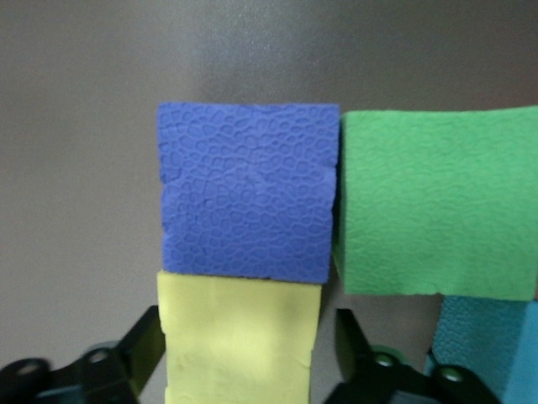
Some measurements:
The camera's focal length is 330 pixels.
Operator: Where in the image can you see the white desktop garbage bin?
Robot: I don't see any white desktop garbage bin in this image.
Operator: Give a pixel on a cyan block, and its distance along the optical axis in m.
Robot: column 487, row 345, 0.121 m
